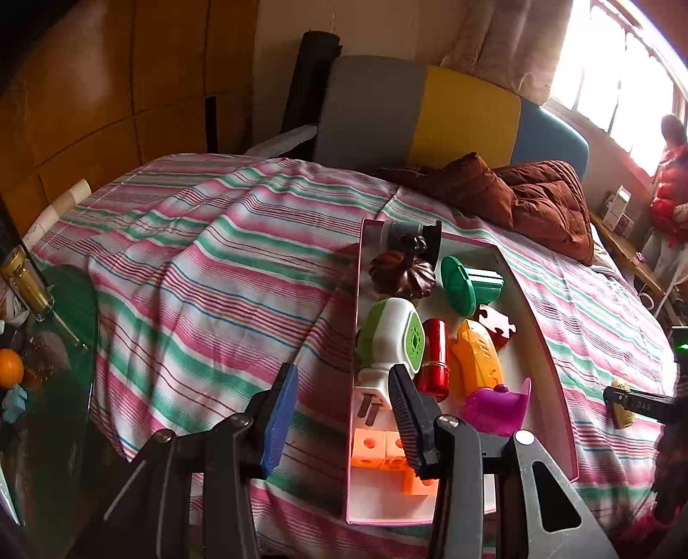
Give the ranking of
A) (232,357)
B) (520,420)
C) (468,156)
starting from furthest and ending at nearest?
(468,156) > (232,357) > (520,420)

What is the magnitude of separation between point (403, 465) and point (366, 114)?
1065 millimetres

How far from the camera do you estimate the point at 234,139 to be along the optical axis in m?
1.093

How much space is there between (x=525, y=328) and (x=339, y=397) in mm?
209

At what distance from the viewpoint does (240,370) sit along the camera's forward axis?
0.627 feet

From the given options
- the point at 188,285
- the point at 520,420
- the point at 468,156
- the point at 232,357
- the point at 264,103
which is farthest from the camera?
the point at 264,103

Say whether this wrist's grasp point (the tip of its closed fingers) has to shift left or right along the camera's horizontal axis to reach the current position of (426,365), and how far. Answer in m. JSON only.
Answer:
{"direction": "right", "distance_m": 0.064}

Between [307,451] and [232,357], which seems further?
[232,357]

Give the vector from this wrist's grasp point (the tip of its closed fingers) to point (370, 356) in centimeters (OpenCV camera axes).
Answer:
(1.8, 0.1, 3.6)

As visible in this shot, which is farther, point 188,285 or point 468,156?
point 468,156

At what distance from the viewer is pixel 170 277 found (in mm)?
241

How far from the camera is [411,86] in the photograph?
713 millimetres

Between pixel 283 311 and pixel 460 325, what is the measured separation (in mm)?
173

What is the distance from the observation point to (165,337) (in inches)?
7.43

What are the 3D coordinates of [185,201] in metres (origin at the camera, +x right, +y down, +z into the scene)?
(-0.263, -0.167, 0.367)

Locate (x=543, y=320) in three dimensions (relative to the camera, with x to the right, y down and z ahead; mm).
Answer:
(268, 26, 275)

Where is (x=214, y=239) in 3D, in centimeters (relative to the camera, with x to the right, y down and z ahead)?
(-16.0, -7.7, 30.0)

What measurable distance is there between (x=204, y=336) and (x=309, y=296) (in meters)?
0.107

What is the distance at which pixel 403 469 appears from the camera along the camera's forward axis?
0.470 feet

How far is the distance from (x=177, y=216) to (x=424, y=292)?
0.376 meters

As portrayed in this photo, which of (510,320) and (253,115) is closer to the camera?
(510,320)

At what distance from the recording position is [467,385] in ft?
0.635

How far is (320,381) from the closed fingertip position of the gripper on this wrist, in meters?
0.069

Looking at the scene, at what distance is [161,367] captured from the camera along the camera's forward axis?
0.169 metres

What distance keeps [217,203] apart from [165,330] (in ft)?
0.850

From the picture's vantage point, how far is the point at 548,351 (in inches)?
7.68

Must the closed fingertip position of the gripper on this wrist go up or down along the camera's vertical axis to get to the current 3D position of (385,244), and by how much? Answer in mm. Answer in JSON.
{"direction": "up", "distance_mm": 96}
